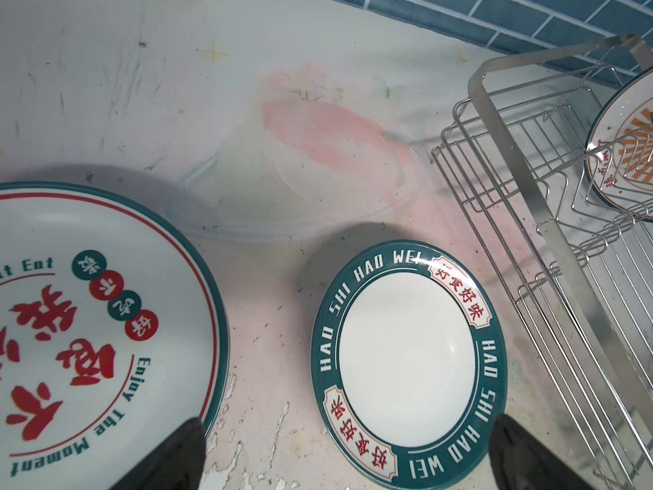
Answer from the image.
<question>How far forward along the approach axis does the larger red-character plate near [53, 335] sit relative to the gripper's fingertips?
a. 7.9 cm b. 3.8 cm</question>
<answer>a</answer>
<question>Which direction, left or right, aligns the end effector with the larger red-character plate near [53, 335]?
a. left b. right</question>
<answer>a</answer>
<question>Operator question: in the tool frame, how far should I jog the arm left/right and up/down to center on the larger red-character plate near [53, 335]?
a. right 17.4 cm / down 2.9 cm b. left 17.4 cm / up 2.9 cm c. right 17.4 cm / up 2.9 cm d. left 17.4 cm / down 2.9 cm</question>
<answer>d</answer>
